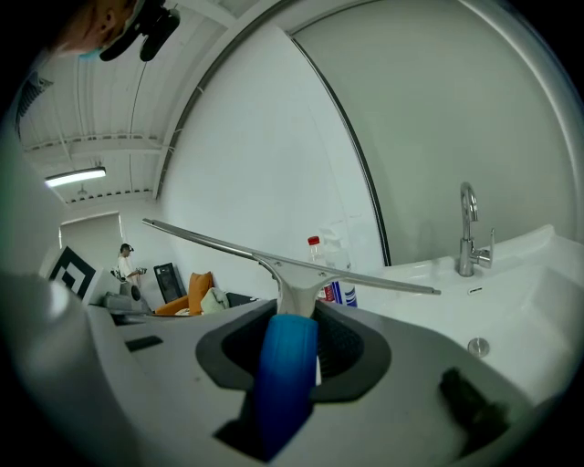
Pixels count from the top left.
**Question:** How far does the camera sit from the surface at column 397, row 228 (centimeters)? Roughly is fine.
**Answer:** It's 53 centimeters away.

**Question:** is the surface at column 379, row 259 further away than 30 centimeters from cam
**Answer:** Yes

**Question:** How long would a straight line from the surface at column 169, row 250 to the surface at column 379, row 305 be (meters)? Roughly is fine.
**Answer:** My estimate is 4.12 meters.

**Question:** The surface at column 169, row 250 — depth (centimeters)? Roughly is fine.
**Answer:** Around 273 centimeters.

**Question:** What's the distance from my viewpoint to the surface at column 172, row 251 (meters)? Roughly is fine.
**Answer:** The surface at column 172, row 251 sits about 2.50 meters away.

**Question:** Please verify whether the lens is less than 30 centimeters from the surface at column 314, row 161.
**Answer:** No

